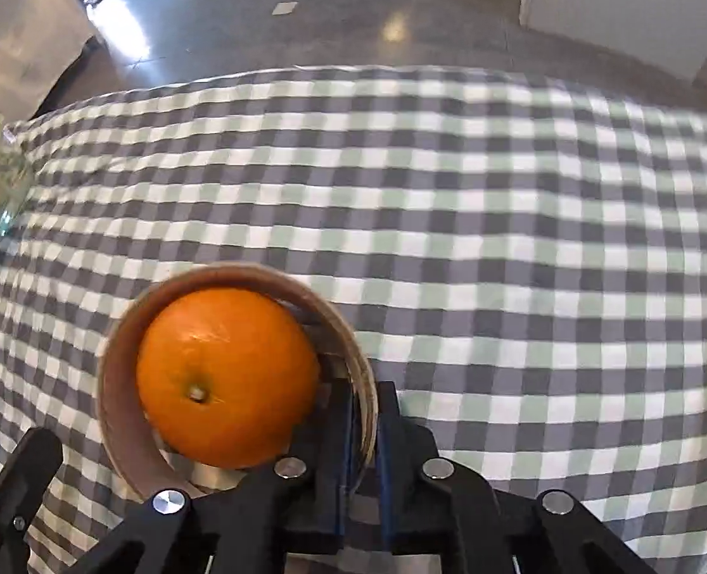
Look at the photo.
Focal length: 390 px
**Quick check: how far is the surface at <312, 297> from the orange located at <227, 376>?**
3 cm

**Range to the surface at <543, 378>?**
11 cm

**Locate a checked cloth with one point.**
<552, 247>

